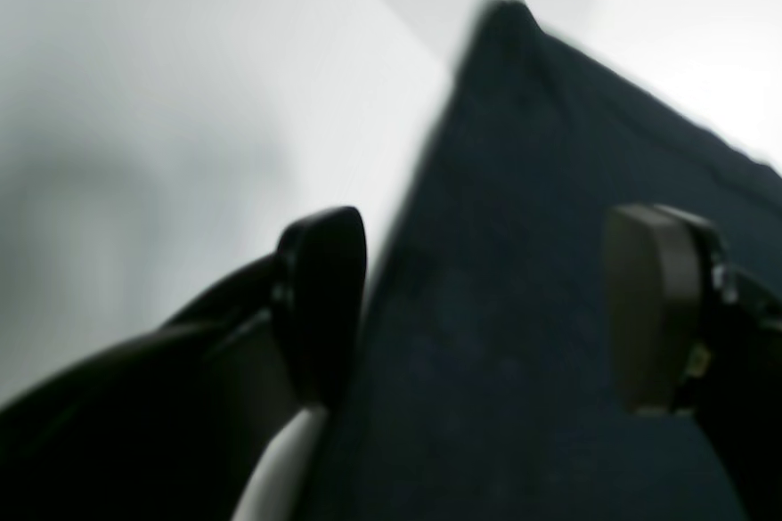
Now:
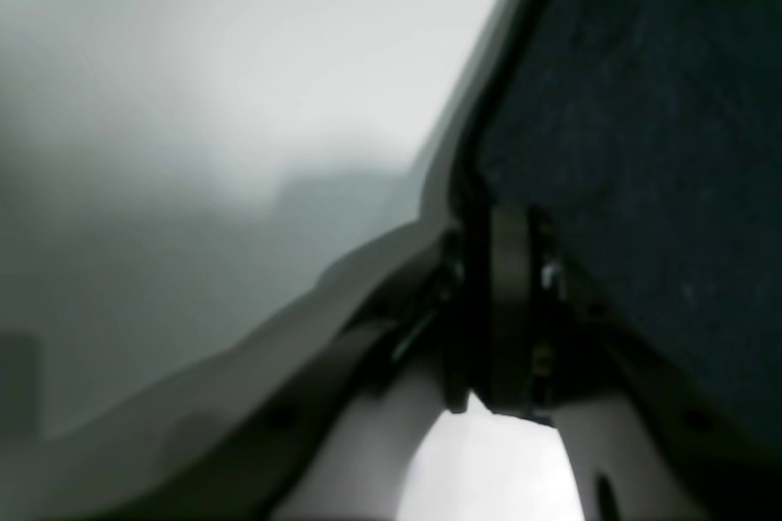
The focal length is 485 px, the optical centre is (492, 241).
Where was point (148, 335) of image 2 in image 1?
out of view
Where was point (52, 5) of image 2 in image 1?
out of view
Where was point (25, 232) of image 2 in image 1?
out of view
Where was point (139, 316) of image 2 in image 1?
out of view
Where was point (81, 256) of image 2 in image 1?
out of view
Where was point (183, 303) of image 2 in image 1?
out of view
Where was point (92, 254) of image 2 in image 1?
out of view
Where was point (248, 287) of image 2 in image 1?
out of view
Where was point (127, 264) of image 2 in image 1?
out of view
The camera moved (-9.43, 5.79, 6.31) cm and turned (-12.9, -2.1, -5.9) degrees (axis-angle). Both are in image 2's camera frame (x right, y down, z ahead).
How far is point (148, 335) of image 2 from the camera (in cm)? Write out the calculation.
Match in image 1: out of view, so can't triangulate
Depth ≈ 10.1 cm
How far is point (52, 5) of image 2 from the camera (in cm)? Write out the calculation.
Match in image 1: out of view, so can't triangulate
Depth ≈ 10.4 cm
